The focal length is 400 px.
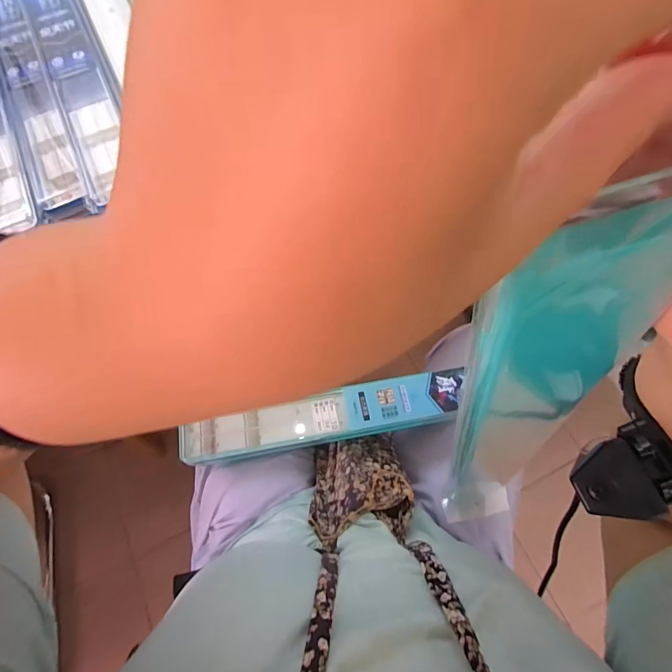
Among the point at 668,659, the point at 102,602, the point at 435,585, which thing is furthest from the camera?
the point at 102,602

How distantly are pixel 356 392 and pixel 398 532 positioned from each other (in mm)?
159

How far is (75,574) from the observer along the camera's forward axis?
1029mm

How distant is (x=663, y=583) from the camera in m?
0.227

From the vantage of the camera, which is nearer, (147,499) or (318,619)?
(318,619)

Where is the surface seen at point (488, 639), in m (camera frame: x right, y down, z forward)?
(0.091, 0.182, 0.241)

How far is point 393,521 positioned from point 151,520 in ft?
2.965

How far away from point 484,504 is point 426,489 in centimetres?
6.8

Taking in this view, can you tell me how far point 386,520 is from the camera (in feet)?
1.434

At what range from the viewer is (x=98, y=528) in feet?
3.486

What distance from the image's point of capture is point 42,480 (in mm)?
1068

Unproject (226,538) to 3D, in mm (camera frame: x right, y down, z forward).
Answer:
(-128, 236, 468)

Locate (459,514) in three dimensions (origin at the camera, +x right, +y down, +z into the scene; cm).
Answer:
(14.3, 20.8, 46.7)

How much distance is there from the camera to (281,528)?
43.0 centimetres

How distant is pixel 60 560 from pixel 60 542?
0.042 m

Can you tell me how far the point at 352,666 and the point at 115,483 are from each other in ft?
3.563

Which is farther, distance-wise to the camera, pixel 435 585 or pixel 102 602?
pixel 102 602

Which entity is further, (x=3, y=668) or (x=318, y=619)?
(x=318, y=619)

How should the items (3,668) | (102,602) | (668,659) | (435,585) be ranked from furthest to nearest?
1. (102,602)
2. (435,585)
3. (668,659)
4. (3,668)

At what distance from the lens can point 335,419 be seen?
19.38 inches

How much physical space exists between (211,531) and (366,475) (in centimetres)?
20.1

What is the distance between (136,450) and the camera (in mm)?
1116

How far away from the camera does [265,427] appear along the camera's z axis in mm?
487
